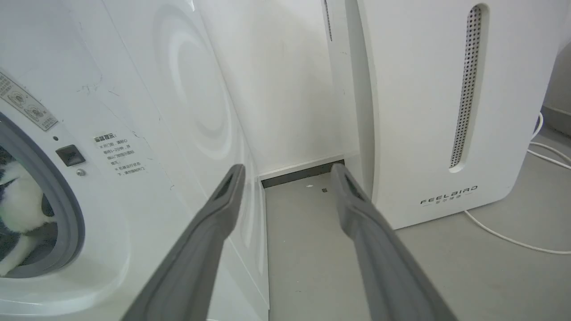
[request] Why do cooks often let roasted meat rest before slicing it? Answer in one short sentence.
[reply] Resting helps the meat keep more of its juices when it is cut.
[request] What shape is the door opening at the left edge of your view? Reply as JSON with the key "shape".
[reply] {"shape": "round"}
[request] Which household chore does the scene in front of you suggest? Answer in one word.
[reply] Laundry
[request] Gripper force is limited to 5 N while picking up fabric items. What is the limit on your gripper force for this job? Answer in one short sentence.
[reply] My gripper force is limited to 5 N.
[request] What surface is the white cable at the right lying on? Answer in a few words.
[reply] On the grey floor
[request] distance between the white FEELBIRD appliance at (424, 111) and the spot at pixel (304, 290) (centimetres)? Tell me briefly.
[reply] Somewhere around 47.2 centimeters.
